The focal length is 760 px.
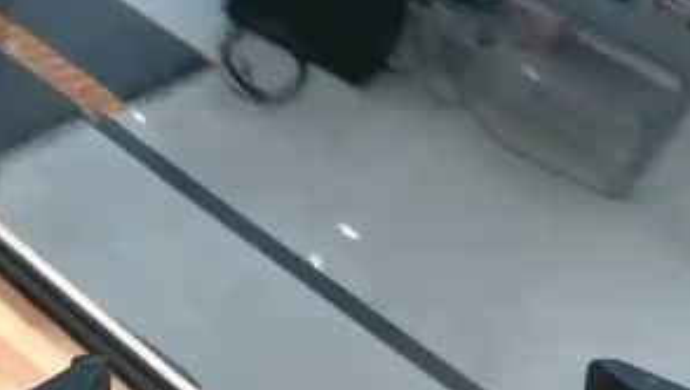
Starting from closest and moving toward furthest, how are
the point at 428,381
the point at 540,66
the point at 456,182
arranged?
the point at 428,381 → the point at 456,182 → the point at 540,66

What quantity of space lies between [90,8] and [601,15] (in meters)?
1.679

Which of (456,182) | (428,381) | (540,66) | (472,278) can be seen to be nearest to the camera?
(428,381)

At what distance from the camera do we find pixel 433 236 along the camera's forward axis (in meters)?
2.216

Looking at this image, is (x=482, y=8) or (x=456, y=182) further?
(x=482, y=8)

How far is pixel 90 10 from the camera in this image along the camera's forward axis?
2606 mm

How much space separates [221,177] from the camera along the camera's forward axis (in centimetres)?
214.7

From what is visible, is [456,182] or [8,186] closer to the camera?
[8,186]

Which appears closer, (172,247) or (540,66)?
(172,247)

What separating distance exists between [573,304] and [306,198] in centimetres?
80.6

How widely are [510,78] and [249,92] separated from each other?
1.138m

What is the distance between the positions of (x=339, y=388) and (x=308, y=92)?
118.3 centimetres

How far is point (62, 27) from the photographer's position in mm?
2476

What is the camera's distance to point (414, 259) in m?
2.112

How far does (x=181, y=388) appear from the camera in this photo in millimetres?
606

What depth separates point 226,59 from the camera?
260.5 cm

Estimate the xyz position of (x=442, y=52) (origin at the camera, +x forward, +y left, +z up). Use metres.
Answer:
(3.095, -0.376, 0.555)

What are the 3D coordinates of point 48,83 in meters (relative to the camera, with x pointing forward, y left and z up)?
(2.230, 0.884, 0.330)

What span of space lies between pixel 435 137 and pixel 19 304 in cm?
209.5

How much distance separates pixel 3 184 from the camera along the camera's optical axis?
186.5 cm

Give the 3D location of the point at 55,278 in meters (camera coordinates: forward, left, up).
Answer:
(0.651, 0.256, -0.073)

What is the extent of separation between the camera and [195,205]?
80.24 inches

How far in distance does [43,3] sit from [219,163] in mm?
928
